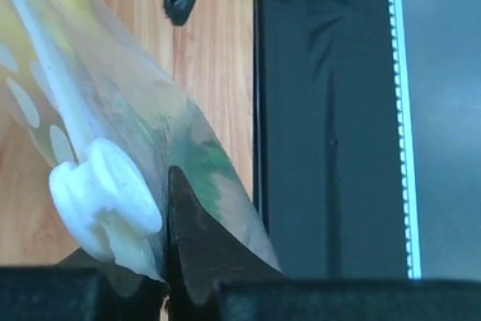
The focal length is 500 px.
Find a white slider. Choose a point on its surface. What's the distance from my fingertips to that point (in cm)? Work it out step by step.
Where the fingertips would meet: at (165, 183), depth ≈ 14.9 cm
White slider: at (107, 209), depth ≈ 8.1 cm
Forward = object depth − fingertip depth = 8.1 − 14.9 = -6.8 cm
Right of the fingertips ≈ -0.9 cm
Down from the fingertips ≈ -0.5 cm
Total distance = √(forward² + right² + down²) = √((-6.8)² + (-0.9)² + (-0.5)²) = 6.9 cm
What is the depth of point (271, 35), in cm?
42.3
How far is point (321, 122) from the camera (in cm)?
41.4
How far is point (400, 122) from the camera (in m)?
0.423
